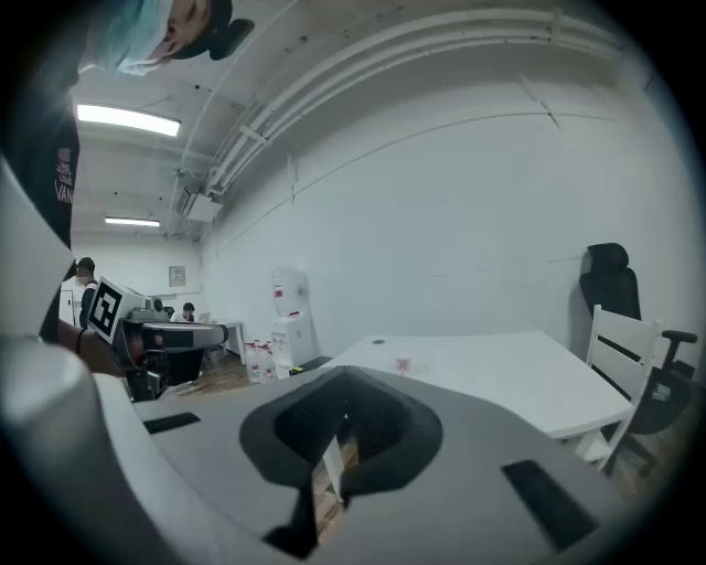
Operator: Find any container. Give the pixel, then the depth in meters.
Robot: 403,363, 0.49 m
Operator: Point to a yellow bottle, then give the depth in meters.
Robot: I don't see any yellow bottle in this image.
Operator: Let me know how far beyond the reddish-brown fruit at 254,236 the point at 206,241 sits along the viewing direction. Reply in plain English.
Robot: There isn't a reddish-brown fruit in this view.
